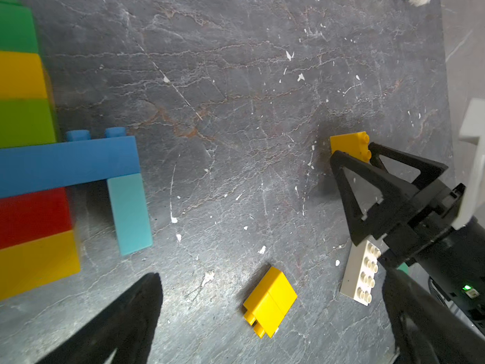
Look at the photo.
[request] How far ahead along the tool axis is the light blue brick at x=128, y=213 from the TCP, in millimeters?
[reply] 34 millimeters
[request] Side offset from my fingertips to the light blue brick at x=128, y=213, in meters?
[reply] left 0.076 meters
